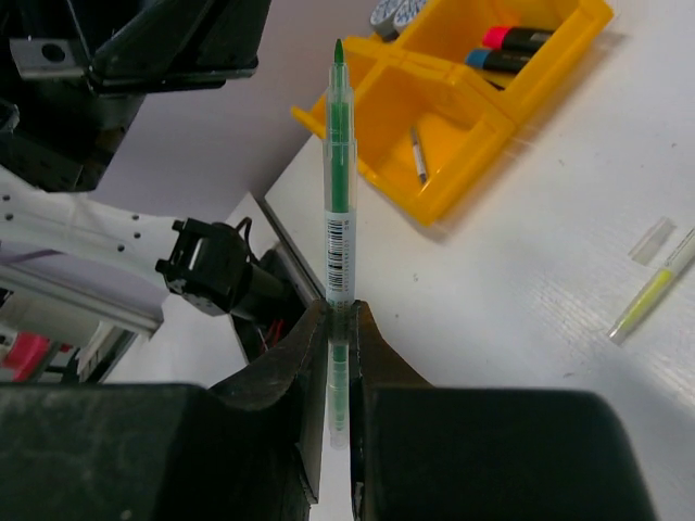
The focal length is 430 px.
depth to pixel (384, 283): 43.0 centimeters
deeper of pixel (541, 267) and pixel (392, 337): pixel (392, 337)
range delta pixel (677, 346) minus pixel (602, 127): -9.9 centimeters
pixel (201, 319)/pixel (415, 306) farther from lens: pixel (201, 319)
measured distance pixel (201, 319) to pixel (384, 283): 36.3 centimeters
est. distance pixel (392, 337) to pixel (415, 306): 3.5 centimeters
